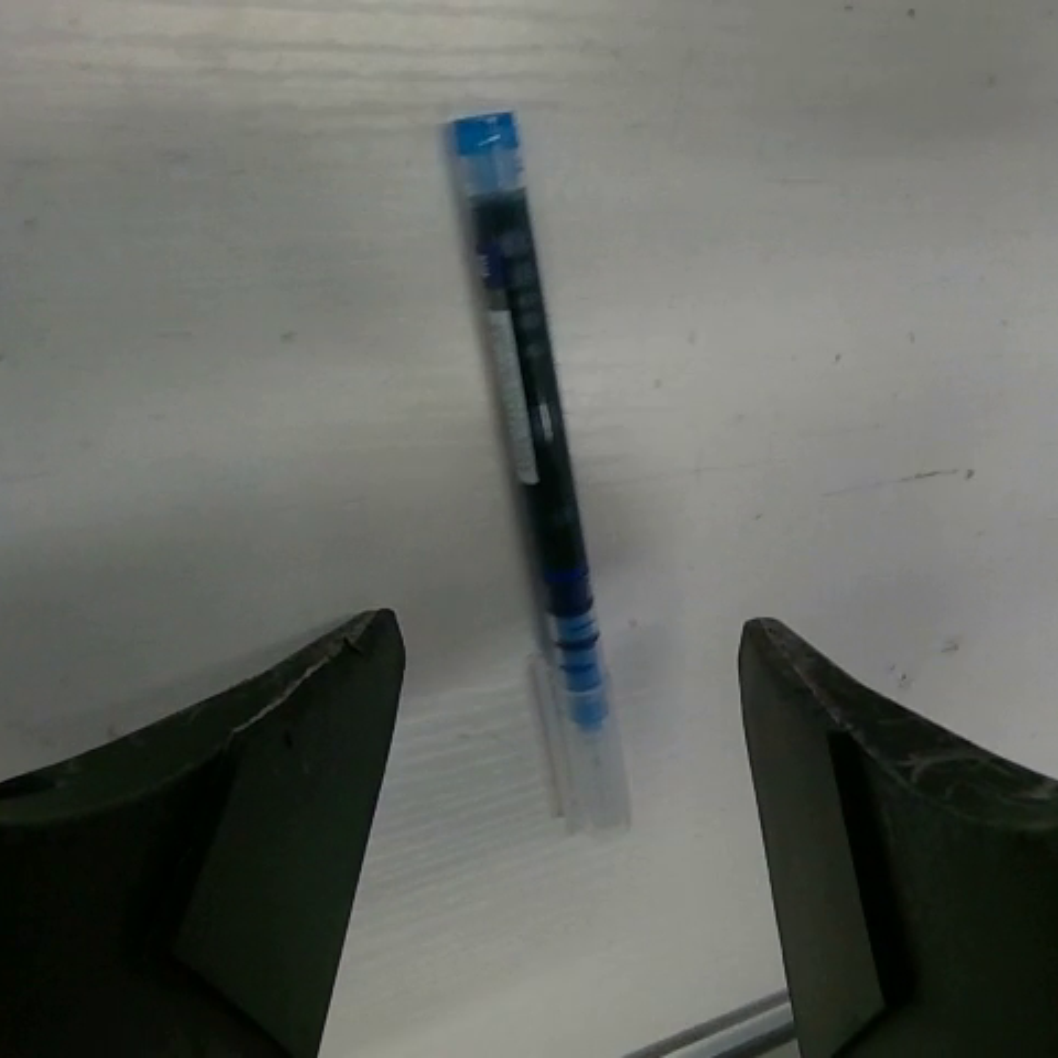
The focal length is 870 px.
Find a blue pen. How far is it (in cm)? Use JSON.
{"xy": [538, 441], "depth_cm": 14.8}
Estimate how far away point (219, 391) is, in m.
0.130
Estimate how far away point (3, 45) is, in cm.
10.6
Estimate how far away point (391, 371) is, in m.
0.139
